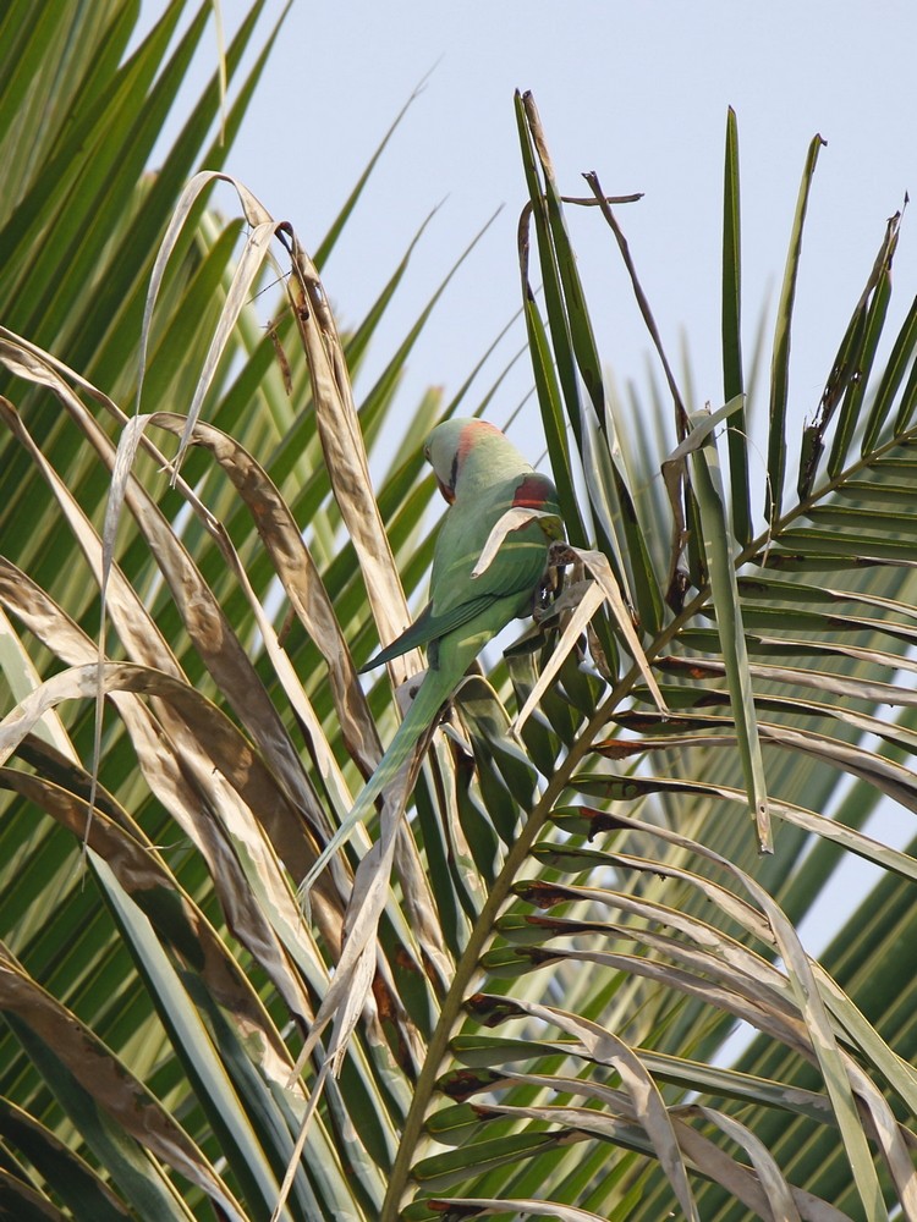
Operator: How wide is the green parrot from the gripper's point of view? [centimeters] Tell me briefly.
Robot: The green parrot: about 10 cm.
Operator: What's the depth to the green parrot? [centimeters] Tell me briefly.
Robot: Close to 189 cm.
